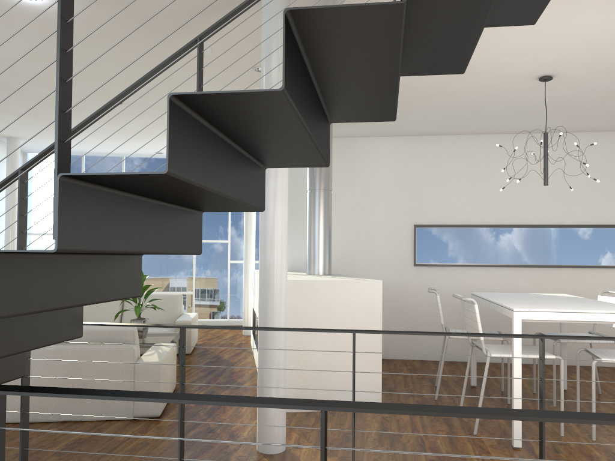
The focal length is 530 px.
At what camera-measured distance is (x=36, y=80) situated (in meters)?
4.32

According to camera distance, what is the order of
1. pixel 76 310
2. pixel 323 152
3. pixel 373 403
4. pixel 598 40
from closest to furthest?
pixel 373 403, pixel 323 152, pixel 76 310, pixel 598 40

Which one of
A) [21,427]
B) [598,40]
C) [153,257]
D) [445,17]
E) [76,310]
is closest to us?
[445,17]

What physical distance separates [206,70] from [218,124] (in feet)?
9.57

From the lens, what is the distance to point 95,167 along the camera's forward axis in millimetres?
7531

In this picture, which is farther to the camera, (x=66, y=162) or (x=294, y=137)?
(x=294, y=137)

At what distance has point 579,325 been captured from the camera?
4990mm

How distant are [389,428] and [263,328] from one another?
1.41 m

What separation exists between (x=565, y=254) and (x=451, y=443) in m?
2.99

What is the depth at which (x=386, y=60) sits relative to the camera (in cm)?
136

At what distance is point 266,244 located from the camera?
106 inches

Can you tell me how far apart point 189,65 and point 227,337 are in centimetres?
362

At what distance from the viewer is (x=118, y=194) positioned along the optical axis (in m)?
1.41

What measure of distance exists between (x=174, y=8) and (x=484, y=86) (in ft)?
6.98

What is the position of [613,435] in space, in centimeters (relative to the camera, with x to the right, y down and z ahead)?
(173, 108, 300)

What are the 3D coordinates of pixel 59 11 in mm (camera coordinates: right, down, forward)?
(-541, -507, 1159)

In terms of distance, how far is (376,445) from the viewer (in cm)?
281

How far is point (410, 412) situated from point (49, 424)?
2822 millimetres

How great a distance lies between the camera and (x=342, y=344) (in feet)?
11.3

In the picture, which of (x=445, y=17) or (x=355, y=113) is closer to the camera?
(x=445, y=17)

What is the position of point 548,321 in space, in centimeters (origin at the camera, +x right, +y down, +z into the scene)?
(127, 41, 280)

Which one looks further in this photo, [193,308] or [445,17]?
[193,308]

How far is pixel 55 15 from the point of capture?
315 cm
